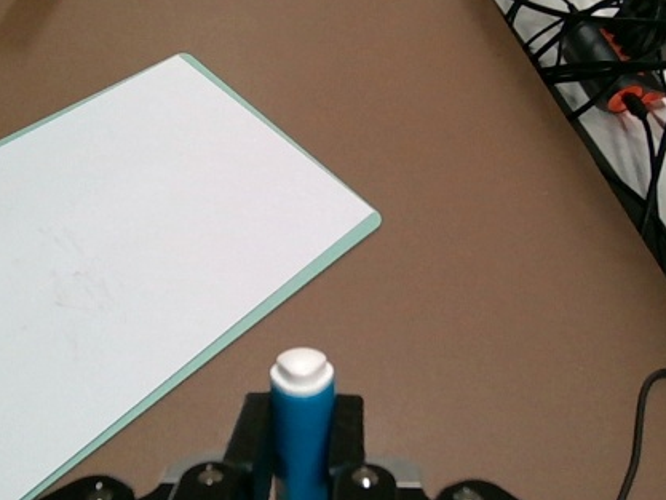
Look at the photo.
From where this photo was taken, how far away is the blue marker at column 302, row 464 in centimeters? 16.1 centimetres
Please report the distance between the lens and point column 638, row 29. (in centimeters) 47.4 centimetres
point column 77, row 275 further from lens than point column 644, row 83 no
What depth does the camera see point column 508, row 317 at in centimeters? 37.7 centimetres
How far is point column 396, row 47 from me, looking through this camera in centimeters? 51.4 centimetres
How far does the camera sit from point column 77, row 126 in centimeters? 43.4 centimetres
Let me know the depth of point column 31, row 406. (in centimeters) 32.4 centimetres
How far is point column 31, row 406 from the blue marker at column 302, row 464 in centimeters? 22.1 centimetres
